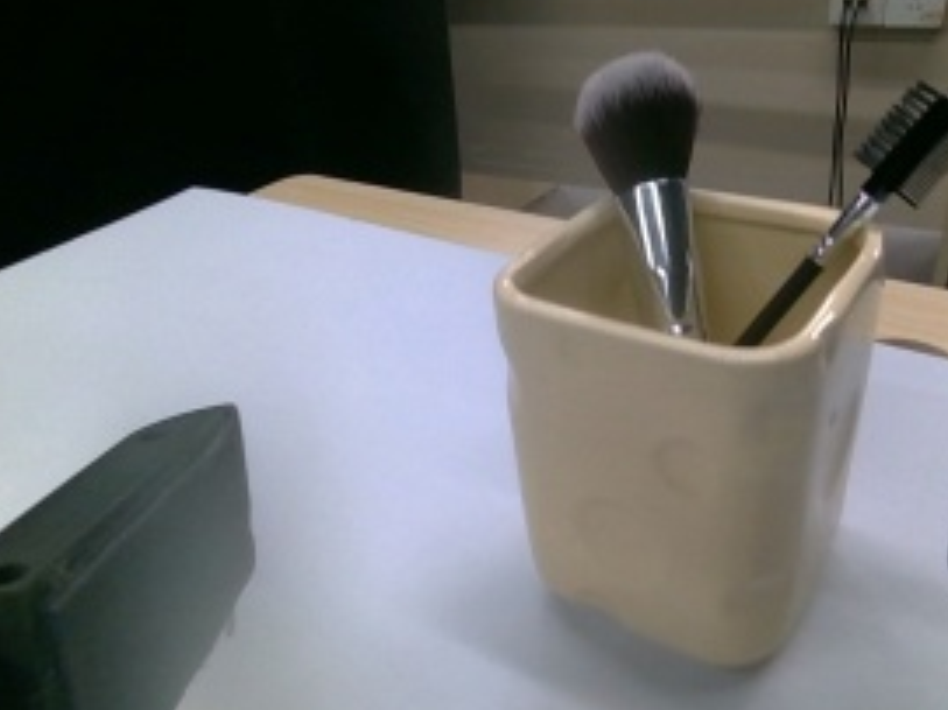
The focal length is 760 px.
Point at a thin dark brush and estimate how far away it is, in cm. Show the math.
Pixel: (634, 99)
Endpoints: (623, 56), (652, 178)
Size in the image = √((652 − 623)² + (178 − 56)²) = 125 px
True size ≈ 3.5 cm
Depth = focal length × true size / size in the image = 760 × 3.5 / 125 = 21.3 cm
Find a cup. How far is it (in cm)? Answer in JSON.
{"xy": [680, 435], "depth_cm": 16.8}
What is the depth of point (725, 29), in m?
1.350
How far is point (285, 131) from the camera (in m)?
1.446
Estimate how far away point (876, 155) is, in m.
0.188
